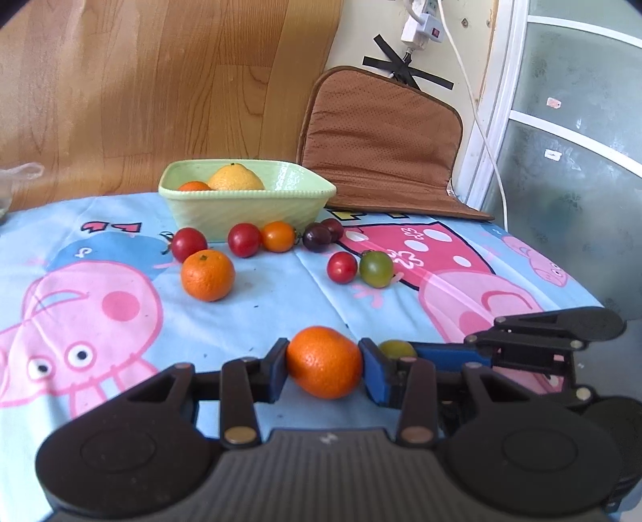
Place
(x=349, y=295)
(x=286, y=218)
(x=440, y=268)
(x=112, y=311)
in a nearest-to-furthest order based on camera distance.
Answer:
(x=112, y=311), (x=349, y=295), (x=286, y=218), (x=440, y=268)

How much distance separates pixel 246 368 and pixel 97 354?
10.6cm

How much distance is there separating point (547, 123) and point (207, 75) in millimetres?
640

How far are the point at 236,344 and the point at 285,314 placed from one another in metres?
0.04

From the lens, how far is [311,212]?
277 mm

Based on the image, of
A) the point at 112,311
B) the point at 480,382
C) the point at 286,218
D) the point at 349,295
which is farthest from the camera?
the point at 286,218

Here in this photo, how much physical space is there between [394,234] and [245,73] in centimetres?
32.6

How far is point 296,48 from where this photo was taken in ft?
1.18

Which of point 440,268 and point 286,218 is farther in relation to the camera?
point 440,268

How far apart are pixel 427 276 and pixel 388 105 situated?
1.210ft

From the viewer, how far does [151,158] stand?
380 mm

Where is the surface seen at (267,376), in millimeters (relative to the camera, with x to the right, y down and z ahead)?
(-22, 37, 104)

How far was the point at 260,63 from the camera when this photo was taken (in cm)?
35.8

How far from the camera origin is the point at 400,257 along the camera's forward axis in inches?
11.42

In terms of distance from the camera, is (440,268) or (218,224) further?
(440,268)

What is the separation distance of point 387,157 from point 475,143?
0.26 m

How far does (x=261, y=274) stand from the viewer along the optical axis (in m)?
0.23

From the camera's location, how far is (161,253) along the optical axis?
229 millimetres

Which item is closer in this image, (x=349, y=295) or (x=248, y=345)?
(x=248, y=345)

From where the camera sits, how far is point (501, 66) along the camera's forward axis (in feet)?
1.56

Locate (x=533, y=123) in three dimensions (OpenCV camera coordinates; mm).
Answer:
(439, -328, 467)

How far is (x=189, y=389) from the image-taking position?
77 millimetres

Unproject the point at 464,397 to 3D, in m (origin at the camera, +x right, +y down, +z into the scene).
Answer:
(0.042, 0.037, 0.081)
